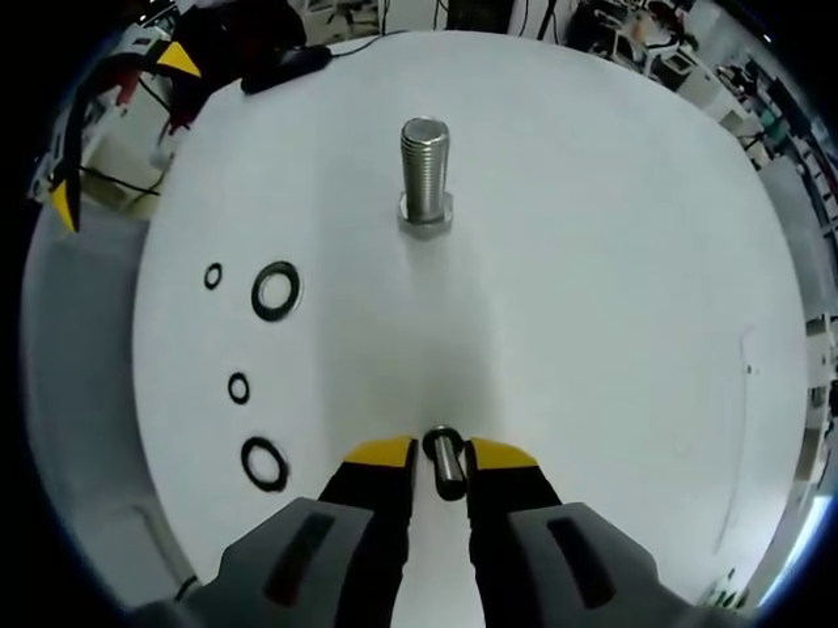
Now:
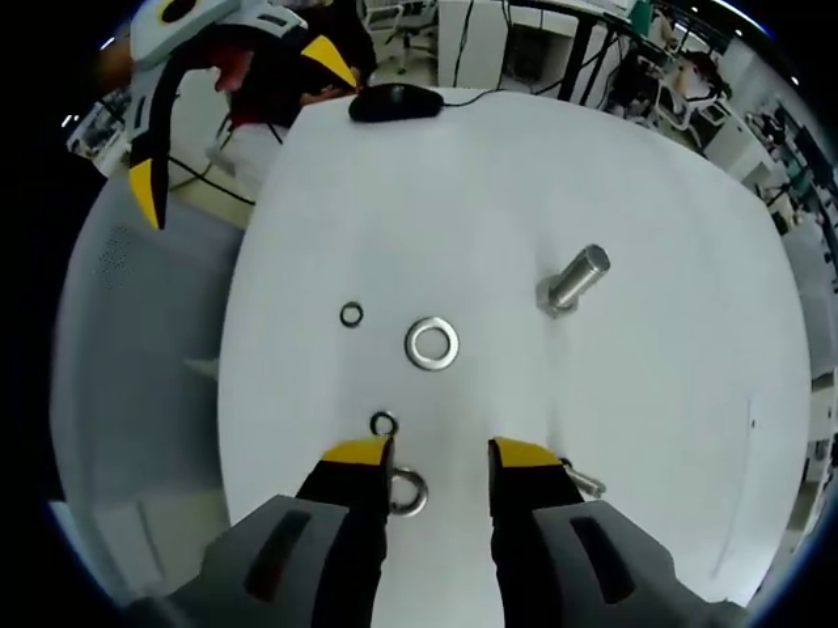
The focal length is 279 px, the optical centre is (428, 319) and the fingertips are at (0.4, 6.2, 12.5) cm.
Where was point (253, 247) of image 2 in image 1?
[156, 237]
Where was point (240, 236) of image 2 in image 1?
[147, 228]
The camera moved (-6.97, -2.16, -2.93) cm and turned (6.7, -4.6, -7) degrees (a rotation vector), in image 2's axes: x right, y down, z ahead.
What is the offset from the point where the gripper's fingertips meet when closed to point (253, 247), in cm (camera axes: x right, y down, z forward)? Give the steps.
Same point in image 1: (156, 237)
Lens distortion: too large to triangulate
Depth ≈ 21.2 cm
Right of the camera ≈ -16.0 cm
Down from the camera ≈ -6.6 cm
Offset = (right, down, depth) - fingertips = (-16.0, -6.6, 21.2) - (0.4, 6.2, 12.5) = (-16.4, -12.8, 8.7) cm
Would closing now pinch that exact spot? no
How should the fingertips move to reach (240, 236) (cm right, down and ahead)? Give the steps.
Same point in image 1: (147, 228)
Lens distortion: too large to triangulate
Depth ≈ 22.1 cm
Right of the camera ≈ -18.7 cm
Down from the camera ≈ -8.3 cm
Offset = (right, down, depth) - fingertips = (-18.7, -8.3, 22.1) - (0.4, 6.2, 12.5) = (-19.1, -14.5, 9.6) cm
Would closing now pinch that exact spot? no
